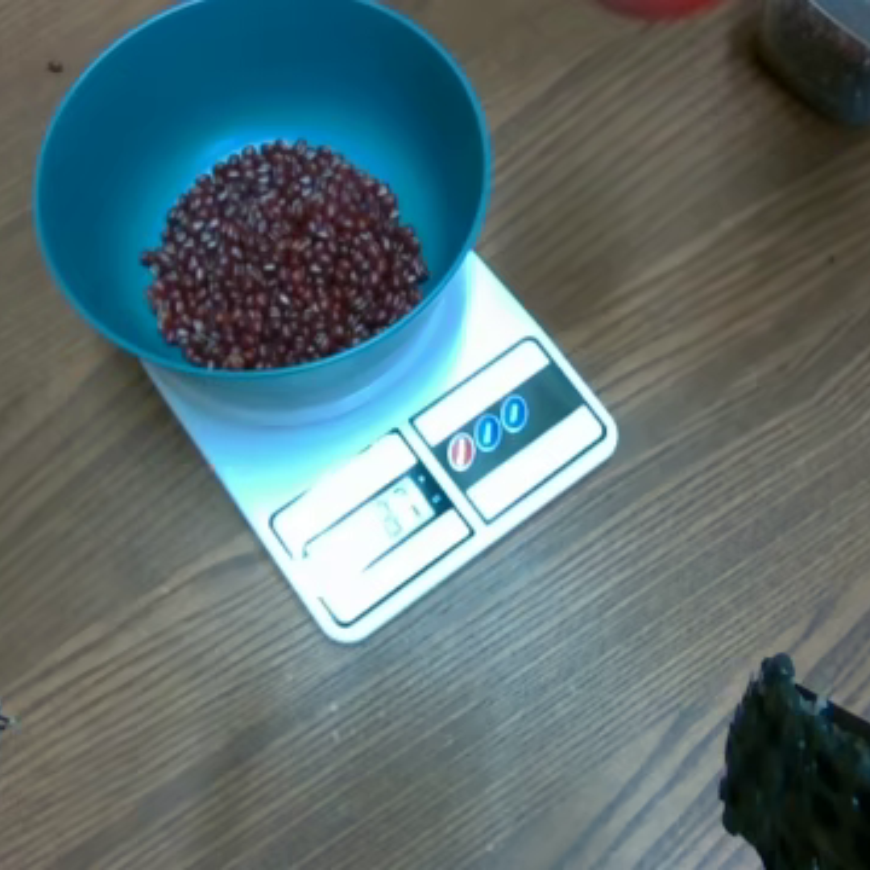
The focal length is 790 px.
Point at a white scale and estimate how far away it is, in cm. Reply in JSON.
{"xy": [387, 474], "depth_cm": 33.2}
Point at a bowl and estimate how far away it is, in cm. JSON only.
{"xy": [238, 73], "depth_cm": 33.7}
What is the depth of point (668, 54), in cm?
41.7
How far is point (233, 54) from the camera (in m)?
0.329
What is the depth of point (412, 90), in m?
0.322
